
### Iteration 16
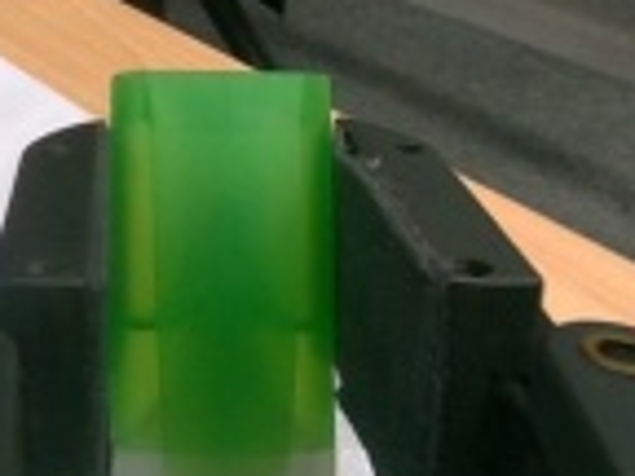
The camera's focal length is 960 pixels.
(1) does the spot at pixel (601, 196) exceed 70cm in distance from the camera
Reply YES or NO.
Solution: YES.
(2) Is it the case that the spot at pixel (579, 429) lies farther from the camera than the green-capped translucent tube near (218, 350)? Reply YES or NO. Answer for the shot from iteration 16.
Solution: NO.
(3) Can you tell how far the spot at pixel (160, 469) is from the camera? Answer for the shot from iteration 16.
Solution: 8.3cm.

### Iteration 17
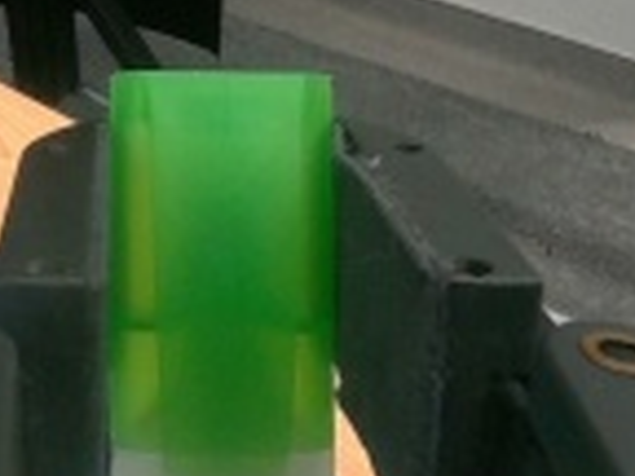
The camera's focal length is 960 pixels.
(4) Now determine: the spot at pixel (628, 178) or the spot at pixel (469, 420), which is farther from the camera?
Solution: The spot at pixel (628, 178).
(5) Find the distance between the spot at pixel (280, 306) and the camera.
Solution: 9.3cm.
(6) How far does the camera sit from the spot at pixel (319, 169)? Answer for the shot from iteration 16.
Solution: 9.3cm.
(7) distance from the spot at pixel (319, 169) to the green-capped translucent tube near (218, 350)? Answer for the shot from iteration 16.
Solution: 2.0cm.
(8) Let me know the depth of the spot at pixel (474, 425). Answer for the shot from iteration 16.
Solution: 7.8cm.
